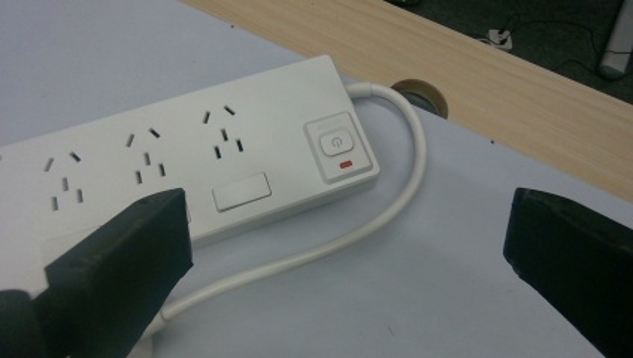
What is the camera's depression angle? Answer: ~71°.
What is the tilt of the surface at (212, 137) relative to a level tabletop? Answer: ~0°.
